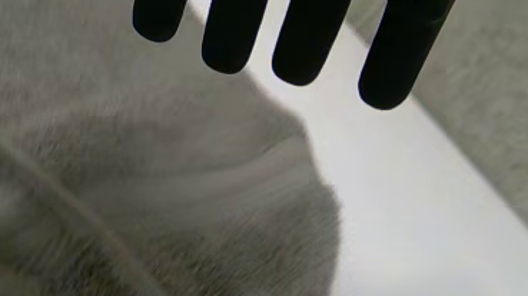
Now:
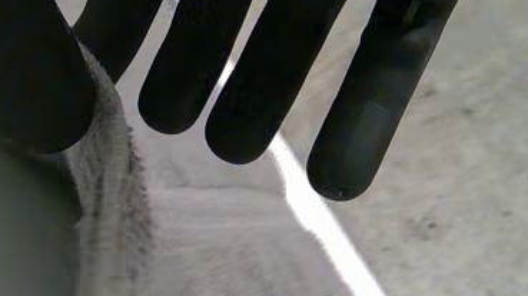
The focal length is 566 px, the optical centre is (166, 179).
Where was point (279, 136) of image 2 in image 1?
hidden
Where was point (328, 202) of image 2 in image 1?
[440, 121]
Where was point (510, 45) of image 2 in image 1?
out of view
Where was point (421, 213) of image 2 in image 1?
out of view
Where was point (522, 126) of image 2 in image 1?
out of view
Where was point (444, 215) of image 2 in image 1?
out of view
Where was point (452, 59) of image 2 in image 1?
out of view
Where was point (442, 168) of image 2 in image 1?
out of view
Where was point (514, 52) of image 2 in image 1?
out of view
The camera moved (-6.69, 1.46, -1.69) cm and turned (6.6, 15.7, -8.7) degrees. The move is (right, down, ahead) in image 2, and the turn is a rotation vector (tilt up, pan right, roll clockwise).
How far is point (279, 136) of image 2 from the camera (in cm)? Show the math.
Same point in image 1: hidden, so can't triangulate
Estimated depth ≈ 63.8 cm
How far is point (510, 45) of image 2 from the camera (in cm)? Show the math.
Same point in image 1: out of view, so can't triangulate
Estimated depth ≈ 53.6 cm
